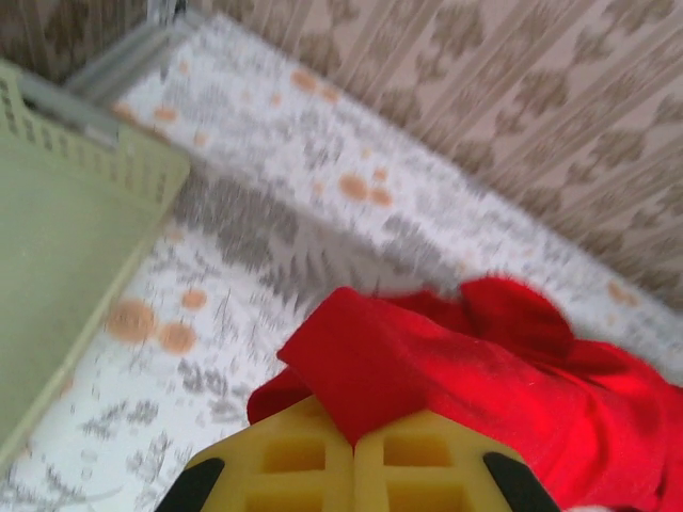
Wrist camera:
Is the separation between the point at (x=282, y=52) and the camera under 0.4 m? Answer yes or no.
No.
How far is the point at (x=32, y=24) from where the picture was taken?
0.396 m.
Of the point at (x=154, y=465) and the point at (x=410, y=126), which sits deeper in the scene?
The point at (x=410, y=126).
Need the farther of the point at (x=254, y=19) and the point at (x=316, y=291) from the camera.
The point at (x=254, y=19).
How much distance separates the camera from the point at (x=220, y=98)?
0.509 m.
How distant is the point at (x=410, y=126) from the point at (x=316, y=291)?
0.340 m.
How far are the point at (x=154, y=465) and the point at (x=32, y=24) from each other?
0.422 m.
